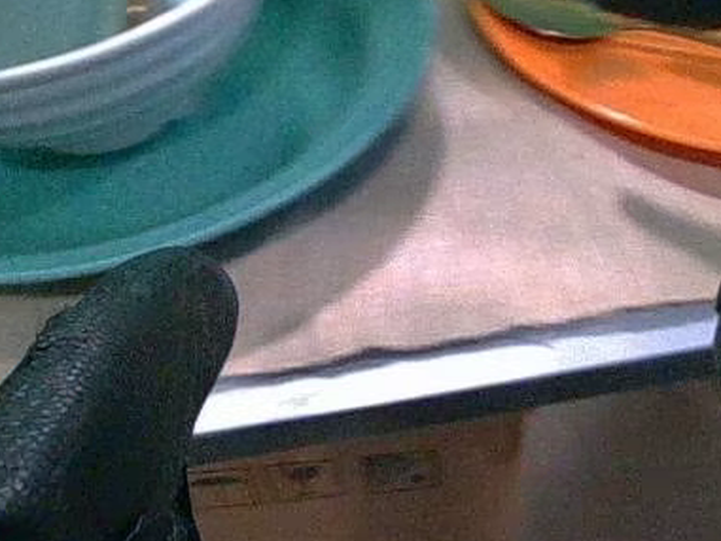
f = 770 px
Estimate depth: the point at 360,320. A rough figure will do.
~23 centimetres

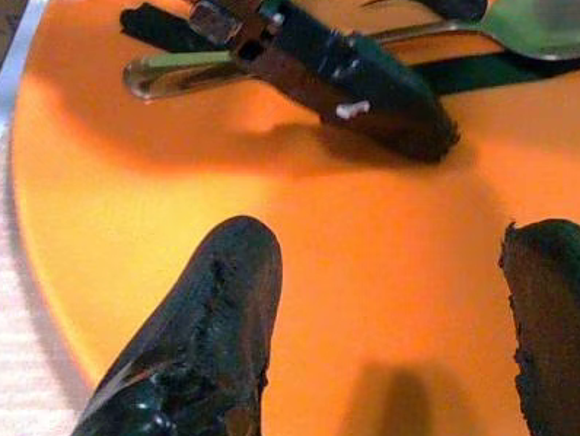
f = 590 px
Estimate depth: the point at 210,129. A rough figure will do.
~18 centimetres

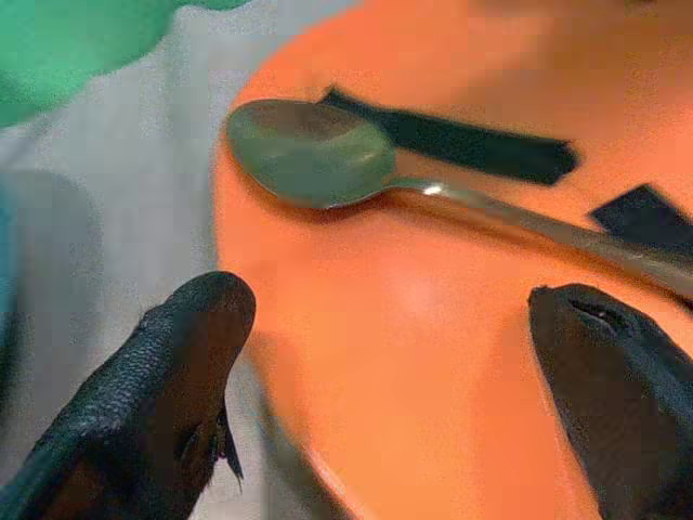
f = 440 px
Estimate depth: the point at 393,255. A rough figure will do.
~12 centimetres

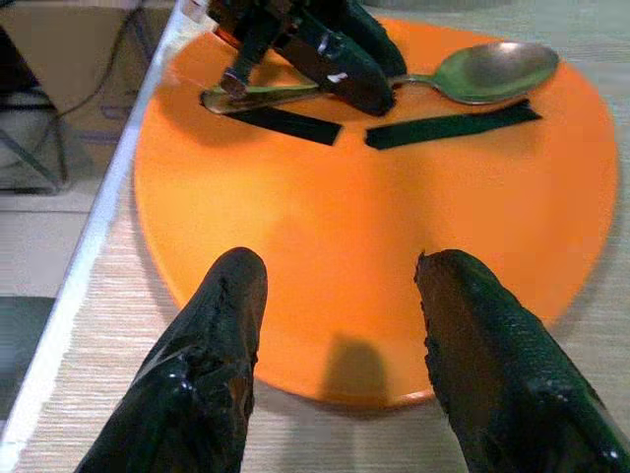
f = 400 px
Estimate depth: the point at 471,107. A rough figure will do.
~21 centimetres

